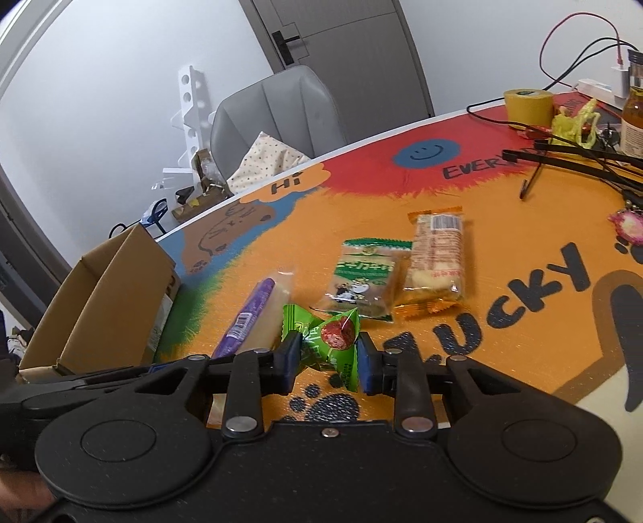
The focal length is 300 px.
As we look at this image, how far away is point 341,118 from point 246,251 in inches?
27.21

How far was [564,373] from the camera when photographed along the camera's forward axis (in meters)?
0.129

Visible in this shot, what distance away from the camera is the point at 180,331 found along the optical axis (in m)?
0.293

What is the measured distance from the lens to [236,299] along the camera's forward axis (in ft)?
0.970

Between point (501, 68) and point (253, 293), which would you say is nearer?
point (253, 293)

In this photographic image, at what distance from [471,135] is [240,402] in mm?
444

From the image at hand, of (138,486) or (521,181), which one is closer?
(138,486)

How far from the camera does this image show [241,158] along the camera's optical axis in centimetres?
99.3

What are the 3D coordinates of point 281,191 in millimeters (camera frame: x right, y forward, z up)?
(-76, 453, 115)

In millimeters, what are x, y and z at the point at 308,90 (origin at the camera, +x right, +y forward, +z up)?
(-72, 862, 571)

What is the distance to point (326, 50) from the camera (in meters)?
1.477

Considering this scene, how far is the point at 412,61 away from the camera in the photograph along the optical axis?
5.056 feet

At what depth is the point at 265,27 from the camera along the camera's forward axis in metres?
1.331

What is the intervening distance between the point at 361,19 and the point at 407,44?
329 mm

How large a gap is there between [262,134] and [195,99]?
97.4 cm

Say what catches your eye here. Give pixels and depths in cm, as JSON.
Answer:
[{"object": "orange cracker pack", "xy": [434, 262], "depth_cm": 20.1}, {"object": "green-and-brown biscuit pack", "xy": [363, 277], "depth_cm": 22.0}, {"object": "small green candy packet", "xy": [325, 338], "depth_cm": 13.0}]

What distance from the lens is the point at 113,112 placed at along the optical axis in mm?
1463
